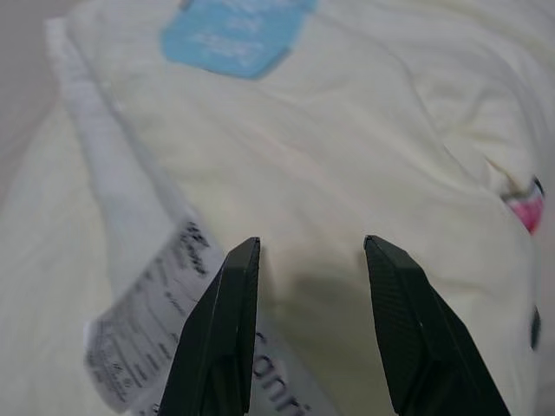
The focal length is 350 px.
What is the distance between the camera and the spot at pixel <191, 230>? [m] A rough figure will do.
0.14 m
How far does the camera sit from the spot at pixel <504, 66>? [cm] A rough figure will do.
18 cm
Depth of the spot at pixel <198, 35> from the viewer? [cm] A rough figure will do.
19 cm
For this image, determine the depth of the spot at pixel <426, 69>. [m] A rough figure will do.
0.17 m
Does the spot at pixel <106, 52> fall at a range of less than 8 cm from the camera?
No
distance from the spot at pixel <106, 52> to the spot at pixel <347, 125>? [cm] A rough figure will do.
15 cm
